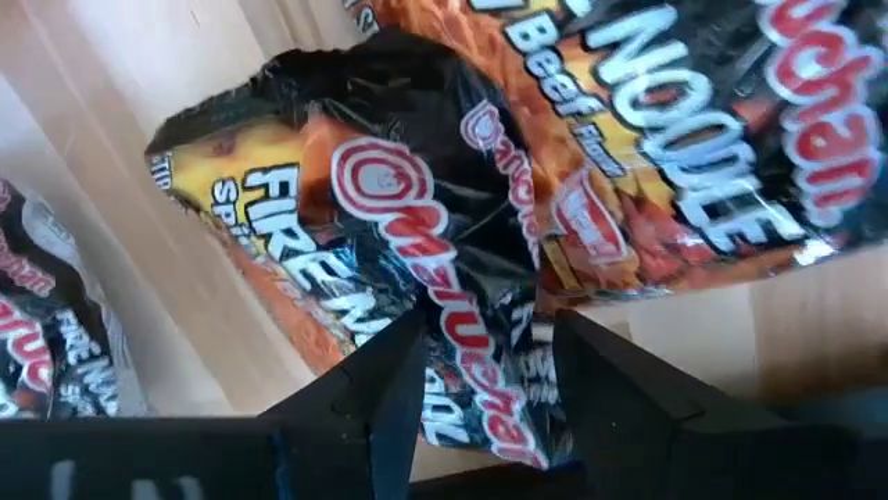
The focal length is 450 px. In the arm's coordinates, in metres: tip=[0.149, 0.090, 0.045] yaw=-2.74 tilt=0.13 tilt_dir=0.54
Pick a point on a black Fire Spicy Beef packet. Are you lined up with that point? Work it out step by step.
Black Fire Spicy Beef packet: pixel (353, 164)
Where the gripper would land: (492, 329)
Gap right in the image ≈ -0.029 m
Gap up in the image ≈ 0.041 m
Image right, in the arm's axes = (cos(yaw), sin(yaw)) = (cos(-2.74), sin(-2.74)) = (-0.920, -0.391)
Image up, in the arm's axes = (-sin(yaw), cos(yaw)) = (0.391, -0.920)
Move = gap right · image right + gap up · image up = -0.029 · (-0.920, -0.391) + 0.041 · (0.391, -0.920) = (0.043, -0.026) m
Goal = tip + move = (0.149, 0.090) + (0.043, -0.026) = (0.192, 0.064) m
Length of the move = √(0.043² + (-0.026)²) = 0.050 m
Lined up (within 0.02 m)? 0.050 ≥ 0.02, so no
